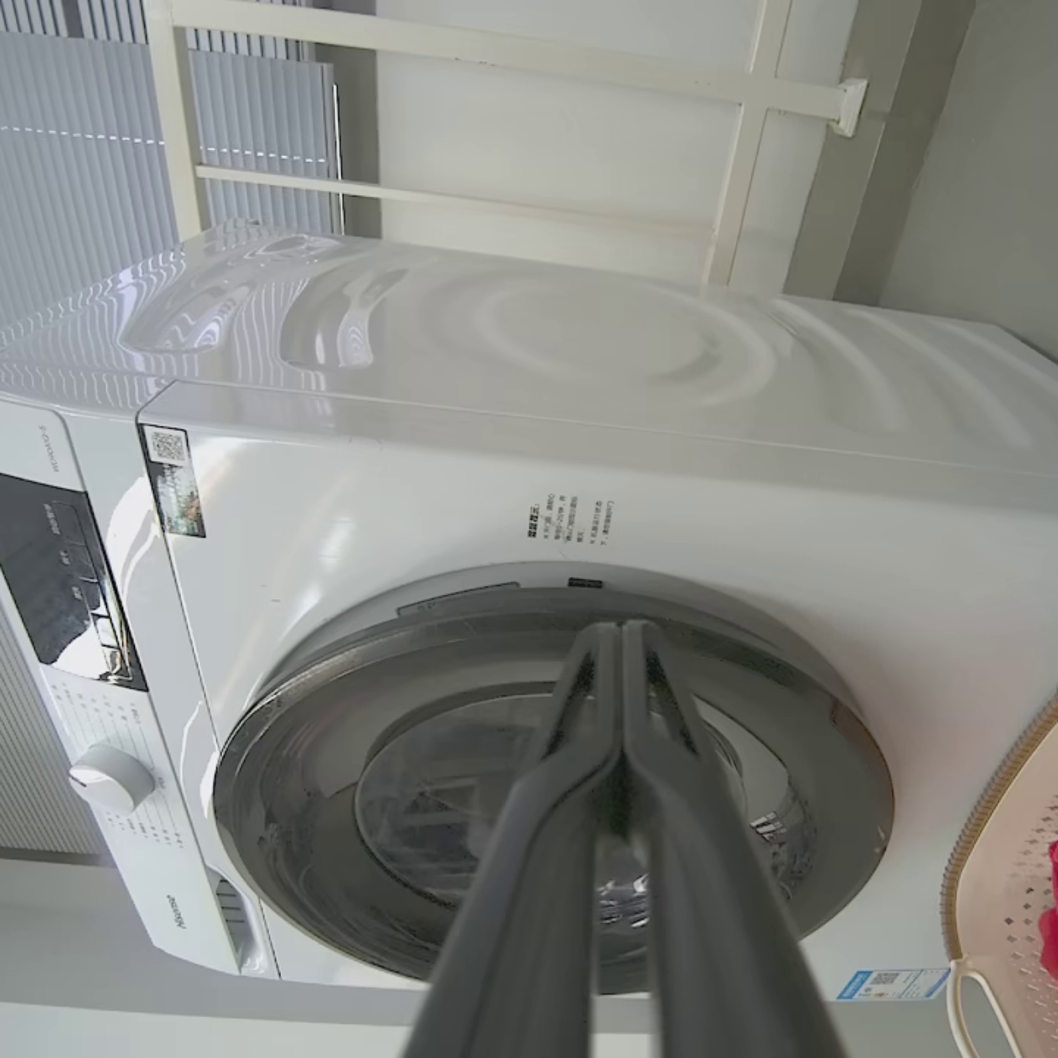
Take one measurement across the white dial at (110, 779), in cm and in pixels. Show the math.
True size: about 5.3 cm
Endpoints: (84, 753), (136, 805)
Apparent size = sqrt((136 - 84)^2 + (805 - 753)^2) = 74 px
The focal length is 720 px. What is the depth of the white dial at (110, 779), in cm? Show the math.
Depth = focal length * true size / apparent size = 720 * 5.3 / 74 = 51.6 cm
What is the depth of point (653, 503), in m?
0.410
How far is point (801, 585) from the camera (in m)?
0.428
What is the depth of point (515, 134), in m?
1.065
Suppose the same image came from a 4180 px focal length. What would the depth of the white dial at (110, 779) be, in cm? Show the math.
Depth = focal length * true size / apparent size = 4180 * 5.3 / 74 = 299.4 cm
